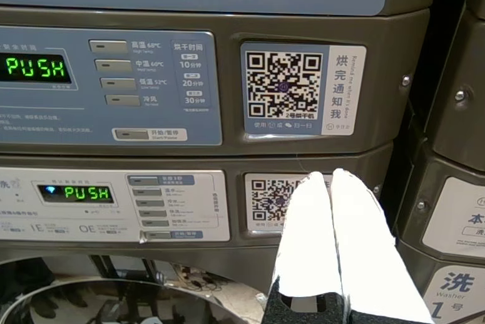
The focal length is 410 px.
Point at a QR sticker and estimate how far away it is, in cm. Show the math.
Pixel: (283, 73)
Endpoints: (246, 84), (320, 86)
Span in pixels = sqrt((320 - 246)^2 + (86 - 84)^2) = 74 px
Actual span ≈ 6.1 cm
Depth = focal length * actual span / span in pixels = 410 * 6.1 / 74 = 33.8 cm
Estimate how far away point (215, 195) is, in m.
0.41
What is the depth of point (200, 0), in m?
0.28
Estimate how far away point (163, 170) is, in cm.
38.8
